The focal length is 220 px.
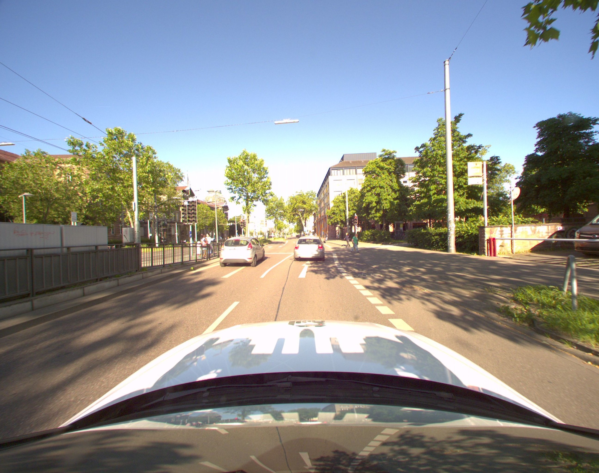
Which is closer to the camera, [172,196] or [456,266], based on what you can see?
[456,266]

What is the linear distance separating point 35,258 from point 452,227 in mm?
17488

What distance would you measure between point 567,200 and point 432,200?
34.5ft

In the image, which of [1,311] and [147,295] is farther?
[147,295]

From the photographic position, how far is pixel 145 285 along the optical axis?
22.0 feet

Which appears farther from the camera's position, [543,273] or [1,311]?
[543,273]

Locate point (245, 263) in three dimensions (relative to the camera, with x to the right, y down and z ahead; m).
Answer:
(-2.82, 1.35, 10.90)

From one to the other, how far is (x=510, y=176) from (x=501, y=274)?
141ft

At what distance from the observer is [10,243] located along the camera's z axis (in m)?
4.13

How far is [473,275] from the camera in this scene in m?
7.26

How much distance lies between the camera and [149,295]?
18.9ft

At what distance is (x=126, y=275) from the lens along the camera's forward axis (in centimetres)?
674

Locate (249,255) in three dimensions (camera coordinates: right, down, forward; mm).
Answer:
(-2492, 919, 10369)

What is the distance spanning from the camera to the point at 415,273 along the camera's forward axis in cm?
816

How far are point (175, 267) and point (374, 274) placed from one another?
8048 millimetres

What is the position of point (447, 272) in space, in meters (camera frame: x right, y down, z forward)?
(5.15, 1.32, 8.00)

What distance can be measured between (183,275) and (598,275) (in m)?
13.2

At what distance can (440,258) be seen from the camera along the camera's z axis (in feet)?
38.7

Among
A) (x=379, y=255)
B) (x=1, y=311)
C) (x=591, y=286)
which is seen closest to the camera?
(x=1, y=311)

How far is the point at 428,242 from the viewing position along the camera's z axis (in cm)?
1747

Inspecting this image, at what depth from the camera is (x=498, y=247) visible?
11.7 m

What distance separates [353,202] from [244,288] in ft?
130

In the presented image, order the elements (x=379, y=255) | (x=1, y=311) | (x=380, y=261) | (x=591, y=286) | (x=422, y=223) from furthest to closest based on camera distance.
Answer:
(x=422, y=223), (x=379, y=255), (x=380, y=261), (x=591, y=286), (x=1, y=311)
